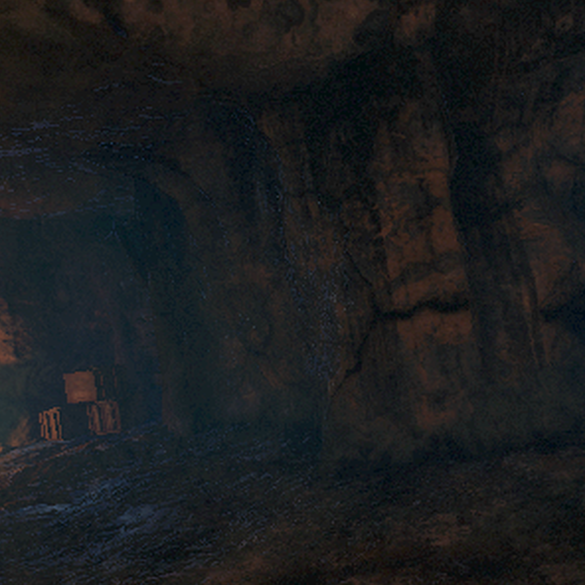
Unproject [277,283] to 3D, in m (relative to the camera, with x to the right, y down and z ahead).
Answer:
(-0.15, -0.14, 9.31)

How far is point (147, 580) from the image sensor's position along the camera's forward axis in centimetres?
512

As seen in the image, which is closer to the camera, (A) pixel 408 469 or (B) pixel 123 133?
(A) pixel 408 469

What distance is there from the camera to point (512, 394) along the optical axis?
274 inches

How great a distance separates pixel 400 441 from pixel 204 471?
2.80 m

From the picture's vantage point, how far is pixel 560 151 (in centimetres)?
826

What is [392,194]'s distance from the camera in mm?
6784

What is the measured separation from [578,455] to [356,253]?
3.10 metres

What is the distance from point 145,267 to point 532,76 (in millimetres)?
7647

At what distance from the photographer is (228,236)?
9745 millimetres

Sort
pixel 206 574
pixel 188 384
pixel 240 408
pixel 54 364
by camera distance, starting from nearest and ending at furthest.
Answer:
pixel 206 574, pixel 240 408, pixel 188 384, pixel 54 364

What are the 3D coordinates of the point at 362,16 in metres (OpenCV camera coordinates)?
(0.77, -2.96, 6.63)

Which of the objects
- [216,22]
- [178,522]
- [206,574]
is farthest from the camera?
[178,522]

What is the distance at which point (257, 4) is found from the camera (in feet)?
20.1

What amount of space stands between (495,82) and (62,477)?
330 inches

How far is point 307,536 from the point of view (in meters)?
5.44

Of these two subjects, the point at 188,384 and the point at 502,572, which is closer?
the point at 502,572

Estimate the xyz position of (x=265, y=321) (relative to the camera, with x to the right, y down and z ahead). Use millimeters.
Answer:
(-327, 414, 9736)

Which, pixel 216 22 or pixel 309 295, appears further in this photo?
pixel 309 295

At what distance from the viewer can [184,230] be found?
38.7 ft

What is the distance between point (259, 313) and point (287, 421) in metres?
1.79

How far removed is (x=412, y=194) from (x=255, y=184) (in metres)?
2.94

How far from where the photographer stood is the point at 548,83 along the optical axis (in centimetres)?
746
